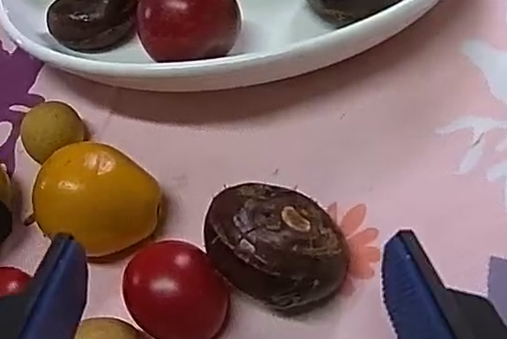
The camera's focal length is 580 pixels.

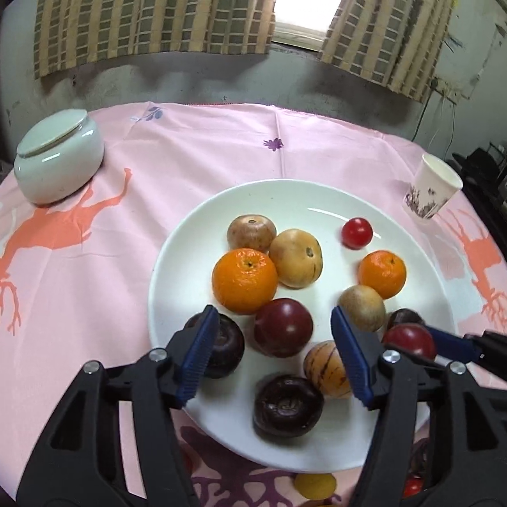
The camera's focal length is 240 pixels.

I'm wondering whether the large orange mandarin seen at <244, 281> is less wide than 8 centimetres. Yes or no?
Yes
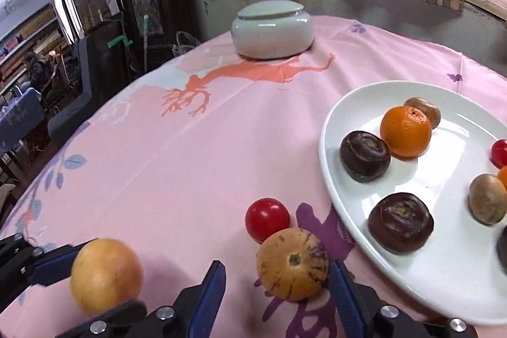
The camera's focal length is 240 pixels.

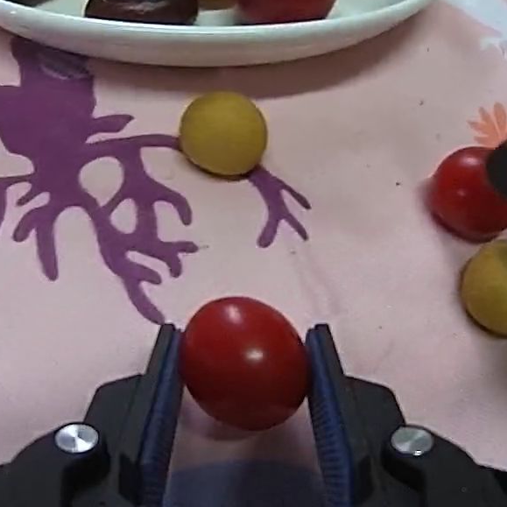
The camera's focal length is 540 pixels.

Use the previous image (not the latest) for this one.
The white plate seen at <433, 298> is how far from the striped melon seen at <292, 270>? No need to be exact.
roughly 8 centimetres
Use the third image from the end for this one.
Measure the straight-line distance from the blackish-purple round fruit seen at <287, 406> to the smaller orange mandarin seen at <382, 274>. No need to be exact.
roughly 13 centimetres
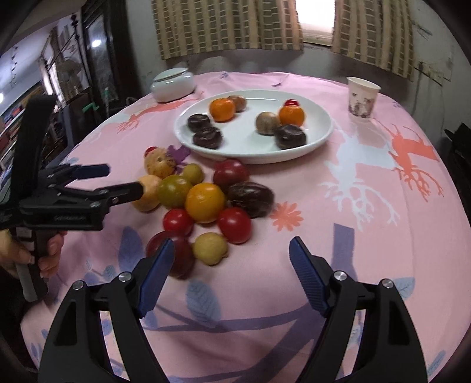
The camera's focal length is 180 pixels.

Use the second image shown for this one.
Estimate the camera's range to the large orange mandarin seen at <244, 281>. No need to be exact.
Its depth is about 15 centimetres.
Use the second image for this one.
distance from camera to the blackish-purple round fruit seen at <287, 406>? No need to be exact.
12 centimetres or so.
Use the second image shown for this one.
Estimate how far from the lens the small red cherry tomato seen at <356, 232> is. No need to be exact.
It's roughly 22 centimetres from the lens.
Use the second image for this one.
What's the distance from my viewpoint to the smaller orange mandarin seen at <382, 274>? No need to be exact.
Estimated at 19 centimetres.
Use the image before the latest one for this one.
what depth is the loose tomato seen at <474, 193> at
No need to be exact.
Around 15 centimetres.
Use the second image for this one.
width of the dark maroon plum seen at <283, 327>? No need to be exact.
Probably around 4 centimetres.
